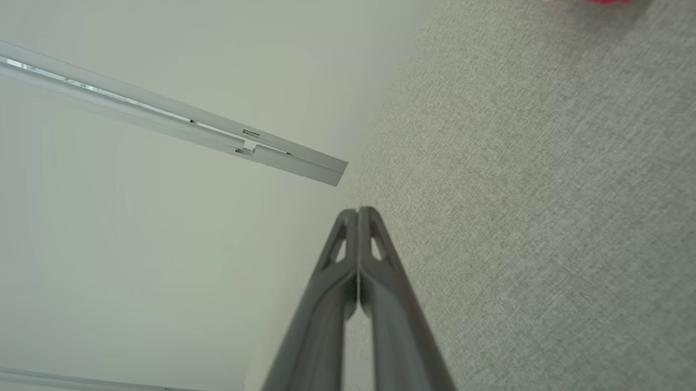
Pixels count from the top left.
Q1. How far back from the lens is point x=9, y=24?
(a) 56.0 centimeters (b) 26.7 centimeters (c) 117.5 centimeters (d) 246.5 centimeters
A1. a

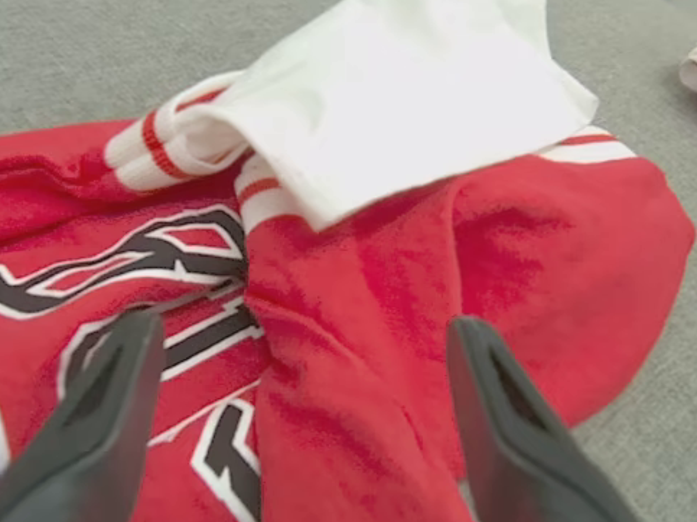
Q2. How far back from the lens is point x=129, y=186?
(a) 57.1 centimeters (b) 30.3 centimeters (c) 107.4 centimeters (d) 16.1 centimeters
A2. d

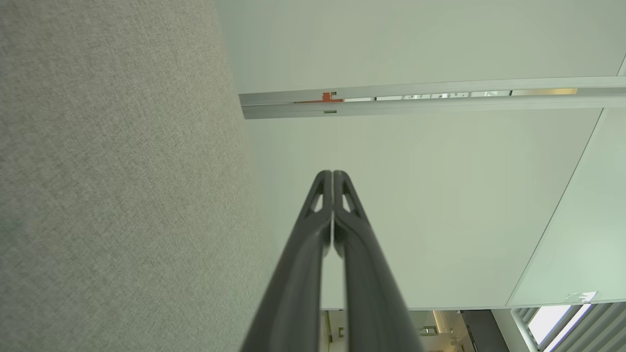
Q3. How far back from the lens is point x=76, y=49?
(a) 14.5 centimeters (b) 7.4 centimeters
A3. a

